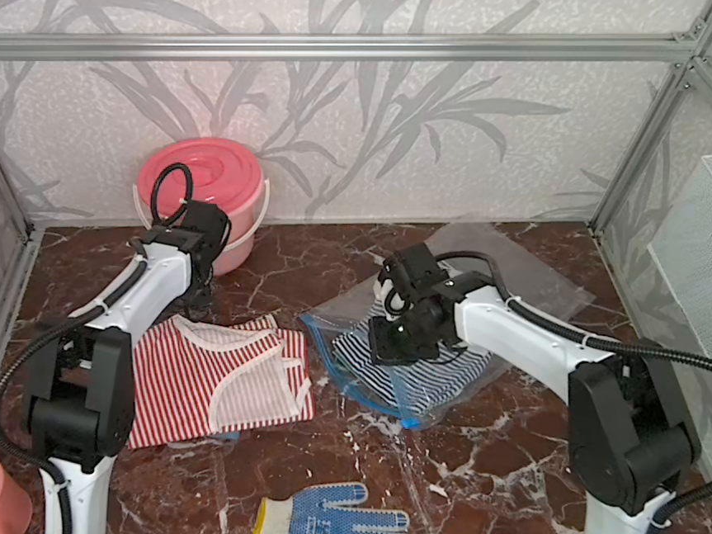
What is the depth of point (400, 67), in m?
1.016
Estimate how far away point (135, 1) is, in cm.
92.2
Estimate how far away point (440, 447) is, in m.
0.932
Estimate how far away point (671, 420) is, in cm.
52.7
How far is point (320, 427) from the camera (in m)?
0.954
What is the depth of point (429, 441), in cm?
93.5
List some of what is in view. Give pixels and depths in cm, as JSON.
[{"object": "blue dotted work glove", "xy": [322, 531], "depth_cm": 84.6}]
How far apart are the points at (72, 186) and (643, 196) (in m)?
1.099
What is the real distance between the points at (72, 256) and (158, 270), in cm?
57.0
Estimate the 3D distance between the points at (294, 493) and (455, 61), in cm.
73.9
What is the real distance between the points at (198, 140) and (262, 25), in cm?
24.8
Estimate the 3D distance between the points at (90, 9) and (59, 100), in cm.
18.6
